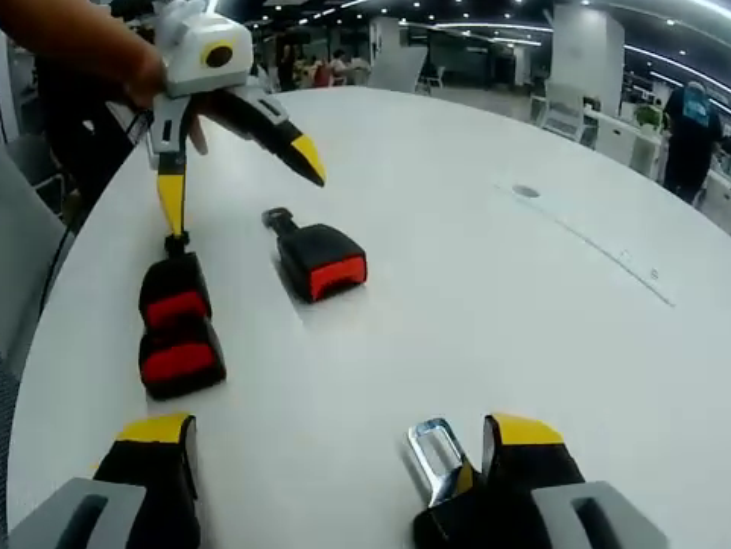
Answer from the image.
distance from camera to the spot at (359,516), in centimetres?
11.8 centimetres
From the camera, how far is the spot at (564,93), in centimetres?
215.3 centimetres
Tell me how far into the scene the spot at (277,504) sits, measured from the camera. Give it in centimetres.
12.0 centimetres
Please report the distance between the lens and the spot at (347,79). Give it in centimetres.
413.1 centimetres
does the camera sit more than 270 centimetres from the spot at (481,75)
yes
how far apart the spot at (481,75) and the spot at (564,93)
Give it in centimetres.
324.8 centimetres
